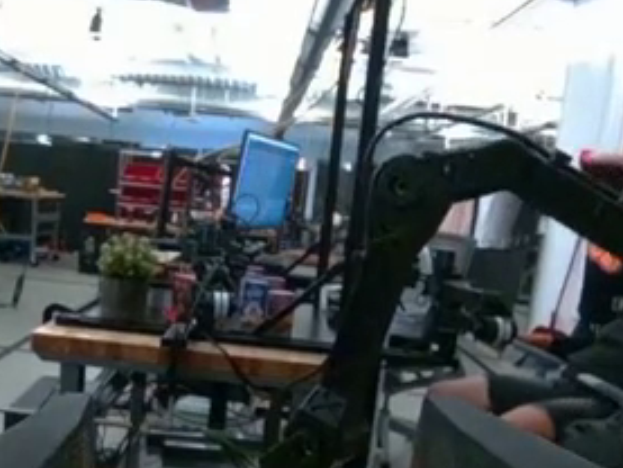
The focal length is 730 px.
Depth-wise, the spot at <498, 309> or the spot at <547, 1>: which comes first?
spot at <498, 309>
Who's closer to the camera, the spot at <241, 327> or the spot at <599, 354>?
spot at <241, 327>
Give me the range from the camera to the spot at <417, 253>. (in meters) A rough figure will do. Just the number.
0.7
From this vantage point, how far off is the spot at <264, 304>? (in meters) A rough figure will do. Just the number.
2.0
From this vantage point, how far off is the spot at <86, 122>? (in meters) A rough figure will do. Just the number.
5.7
